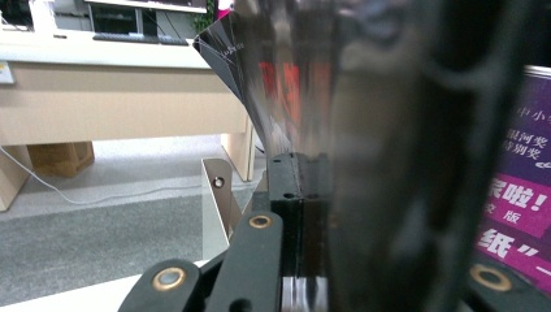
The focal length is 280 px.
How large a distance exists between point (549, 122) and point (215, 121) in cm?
142.2

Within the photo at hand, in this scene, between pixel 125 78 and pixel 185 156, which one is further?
pixel 185 156

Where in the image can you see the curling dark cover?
(286, 98)

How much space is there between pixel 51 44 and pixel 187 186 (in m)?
0.90

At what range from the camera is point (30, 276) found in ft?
3.32

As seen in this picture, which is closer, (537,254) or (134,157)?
(537,254)

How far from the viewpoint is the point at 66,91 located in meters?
1.14

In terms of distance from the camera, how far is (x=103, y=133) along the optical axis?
127.1 cm

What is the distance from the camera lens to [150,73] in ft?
4.02

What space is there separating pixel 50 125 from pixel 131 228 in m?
0.56

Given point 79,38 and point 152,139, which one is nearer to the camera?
point 79,38

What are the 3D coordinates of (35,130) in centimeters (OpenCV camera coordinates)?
(-99.9, -10.7, 116.5)

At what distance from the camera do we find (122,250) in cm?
117.0

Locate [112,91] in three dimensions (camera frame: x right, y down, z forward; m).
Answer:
(-0.699, -0.278, 1.202)

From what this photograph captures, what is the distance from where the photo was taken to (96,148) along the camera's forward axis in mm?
1875

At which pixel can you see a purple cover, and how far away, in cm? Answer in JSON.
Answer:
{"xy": [519, 195], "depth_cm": 12.8}

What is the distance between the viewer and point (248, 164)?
1.71 metres

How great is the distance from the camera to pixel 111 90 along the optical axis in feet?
3.92

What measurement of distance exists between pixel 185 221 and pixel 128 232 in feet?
0.82
